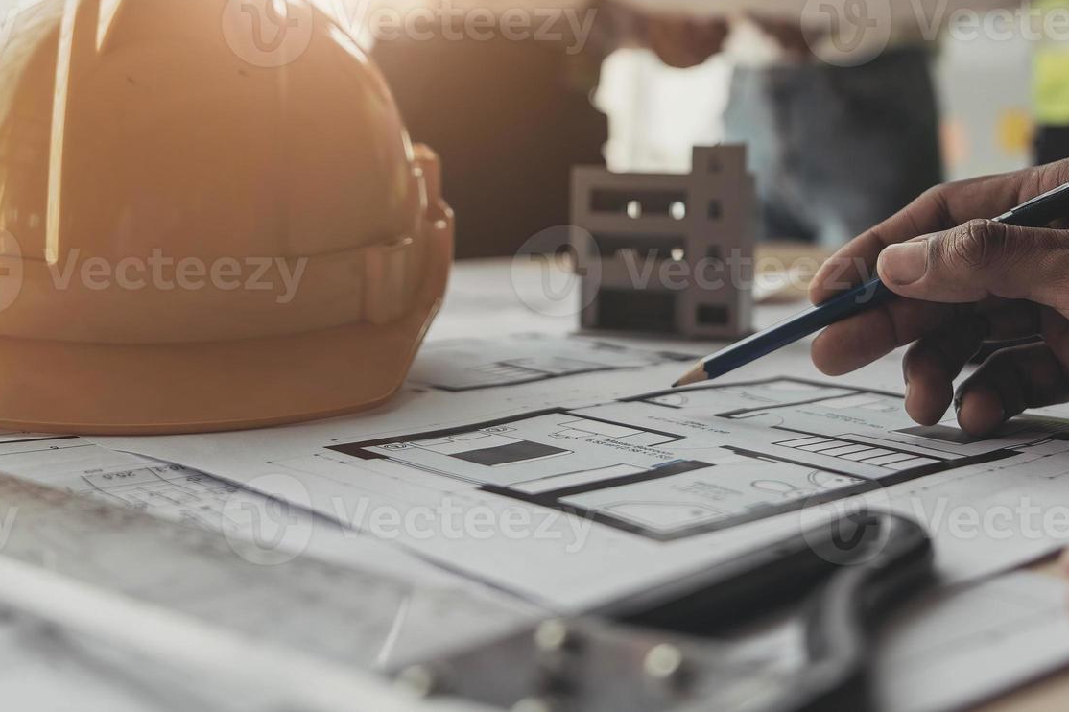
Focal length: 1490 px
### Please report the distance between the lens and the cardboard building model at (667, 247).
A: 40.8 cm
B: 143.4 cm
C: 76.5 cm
C

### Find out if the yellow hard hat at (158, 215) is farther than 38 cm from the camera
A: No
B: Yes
B

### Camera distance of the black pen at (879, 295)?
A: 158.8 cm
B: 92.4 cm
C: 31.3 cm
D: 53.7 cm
D

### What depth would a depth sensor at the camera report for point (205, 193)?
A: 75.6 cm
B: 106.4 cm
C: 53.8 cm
C

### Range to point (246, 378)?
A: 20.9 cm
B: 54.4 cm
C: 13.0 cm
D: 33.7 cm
B

